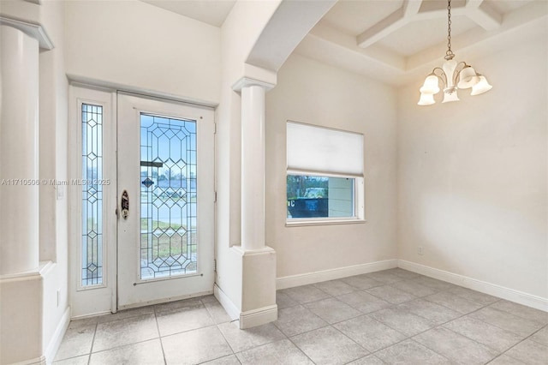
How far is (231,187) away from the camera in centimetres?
265

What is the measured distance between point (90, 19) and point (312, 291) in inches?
147

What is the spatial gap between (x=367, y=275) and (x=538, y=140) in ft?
8.60

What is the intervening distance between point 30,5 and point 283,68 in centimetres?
239

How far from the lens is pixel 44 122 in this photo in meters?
1.97

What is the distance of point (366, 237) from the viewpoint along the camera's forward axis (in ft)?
13.0

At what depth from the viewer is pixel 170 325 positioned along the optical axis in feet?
7.67

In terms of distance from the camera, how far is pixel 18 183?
1.67 metres

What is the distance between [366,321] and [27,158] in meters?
3.09

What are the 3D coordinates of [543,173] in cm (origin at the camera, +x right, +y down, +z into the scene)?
(297, -10, 278)

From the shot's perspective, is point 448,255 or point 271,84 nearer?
point 271,84

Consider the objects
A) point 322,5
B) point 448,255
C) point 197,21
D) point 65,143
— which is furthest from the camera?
point 448,255

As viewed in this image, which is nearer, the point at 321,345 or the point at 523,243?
the point at 321,345

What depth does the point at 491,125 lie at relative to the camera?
10.4 feet

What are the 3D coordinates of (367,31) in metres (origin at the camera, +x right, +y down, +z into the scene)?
(1.17, -1.89, 3.16)

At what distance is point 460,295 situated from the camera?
312 centimetres

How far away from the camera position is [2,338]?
1590 millimetres

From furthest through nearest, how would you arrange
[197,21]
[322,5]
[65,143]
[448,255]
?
[448,255] → [197,21] → [65,143] → [322,5]

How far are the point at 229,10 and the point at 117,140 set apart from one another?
1804 mm

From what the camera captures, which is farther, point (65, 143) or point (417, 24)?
point (417, 24)

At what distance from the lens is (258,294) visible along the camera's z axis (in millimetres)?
2402

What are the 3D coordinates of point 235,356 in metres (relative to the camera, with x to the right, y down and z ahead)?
(-0.29, 1.32, 1.91)

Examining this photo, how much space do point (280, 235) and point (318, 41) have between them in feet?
8.02
